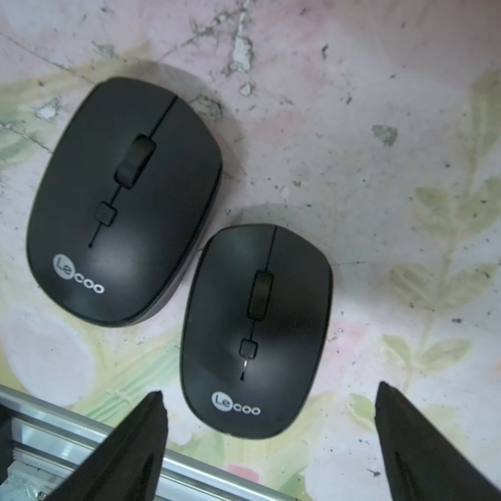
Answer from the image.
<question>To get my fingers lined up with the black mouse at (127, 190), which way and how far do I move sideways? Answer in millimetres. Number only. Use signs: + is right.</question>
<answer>-49</answer>
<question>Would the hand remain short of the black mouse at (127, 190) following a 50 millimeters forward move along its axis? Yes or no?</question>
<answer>No</answer>
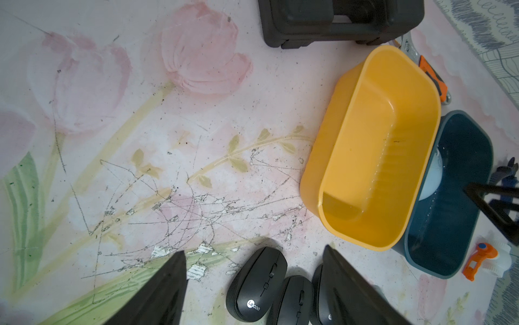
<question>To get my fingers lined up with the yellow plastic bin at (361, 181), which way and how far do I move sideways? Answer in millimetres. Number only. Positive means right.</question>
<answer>+180</answer>
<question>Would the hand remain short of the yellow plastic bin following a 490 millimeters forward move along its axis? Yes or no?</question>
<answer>No</answer>
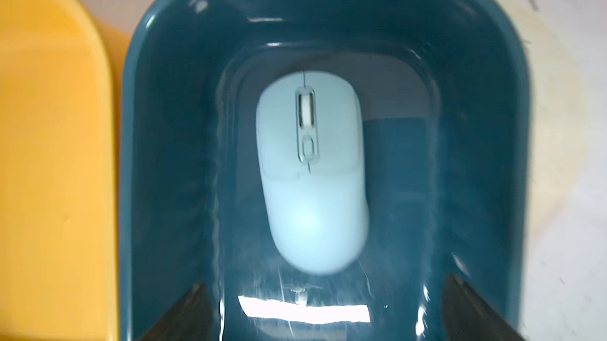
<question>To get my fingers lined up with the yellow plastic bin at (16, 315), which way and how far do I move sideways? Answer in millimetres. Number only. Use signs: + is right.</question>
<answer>-205</answer>
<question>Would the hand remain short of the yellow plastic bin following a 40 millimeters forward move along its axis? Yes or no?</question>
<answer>Yes</answer>
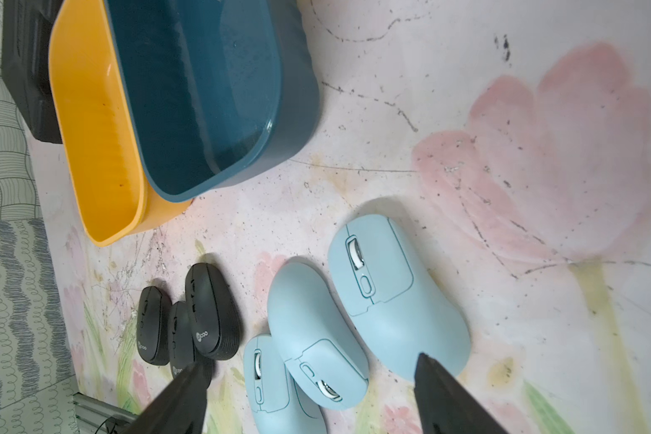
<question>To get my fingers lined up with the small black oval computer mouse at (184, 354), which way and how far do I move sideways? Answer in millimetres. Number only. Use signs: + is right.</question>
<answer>-139</answer>
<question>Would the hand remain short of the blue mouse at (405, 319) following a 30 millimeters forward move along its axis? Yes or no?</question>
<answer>Yes</answer>
